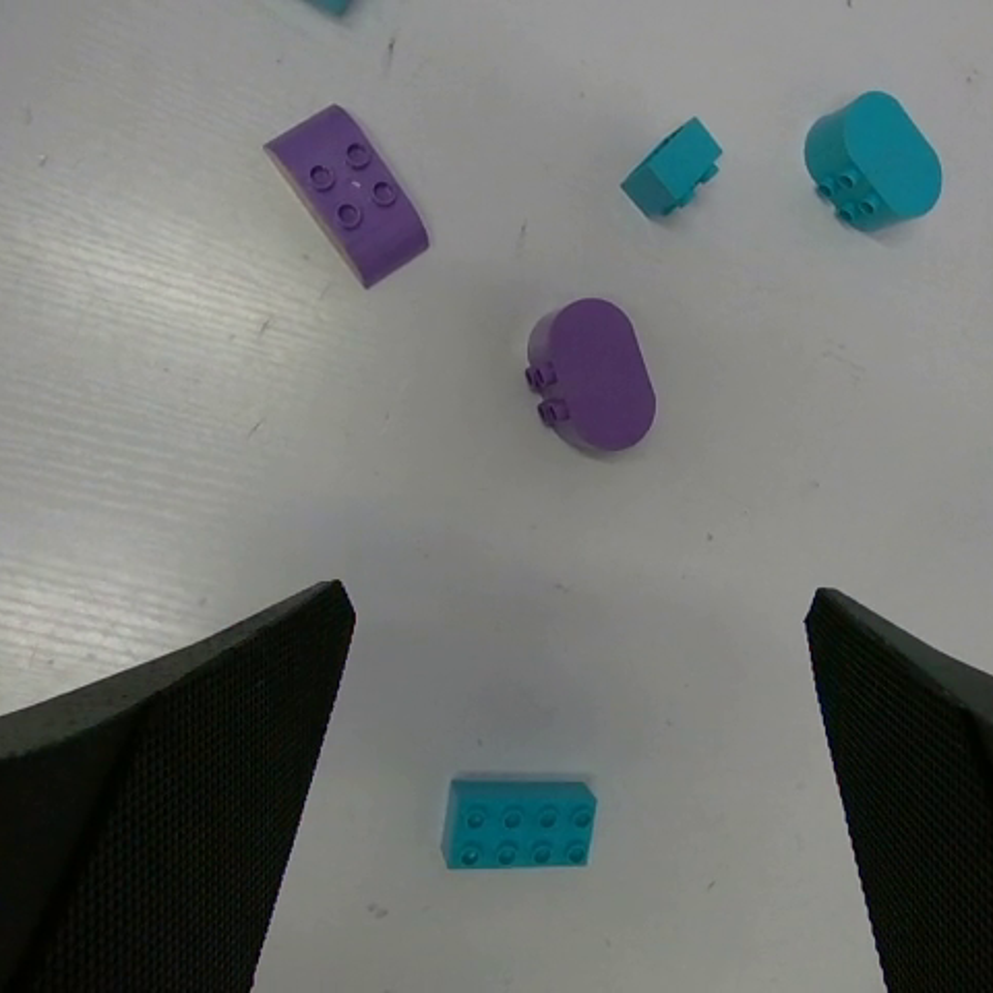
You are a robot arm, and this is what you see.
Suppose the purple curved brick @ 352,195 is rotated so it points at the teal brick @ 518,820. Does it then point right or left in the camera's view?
right
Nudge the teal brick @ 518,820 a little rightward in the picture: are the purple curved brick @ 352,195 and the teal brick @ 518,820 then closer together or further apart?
further apart
